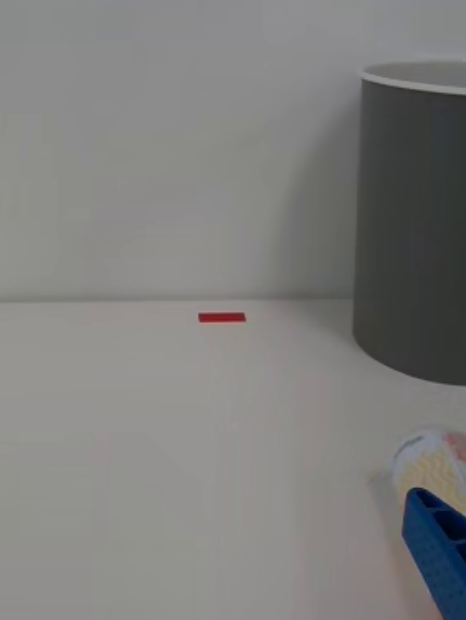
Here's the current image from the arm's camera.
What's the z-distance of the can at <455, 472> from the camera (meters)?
approx. 0.368m
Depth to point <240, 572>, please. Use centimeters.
approx. 35.7cm
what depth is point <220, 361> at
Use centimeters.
approx. 57.1cm
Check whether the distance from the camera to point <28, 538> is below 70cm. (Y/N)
Y
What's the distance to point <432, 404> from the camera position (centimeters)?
approx. 52.2cm
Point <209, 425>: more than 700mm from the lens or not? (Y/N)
N
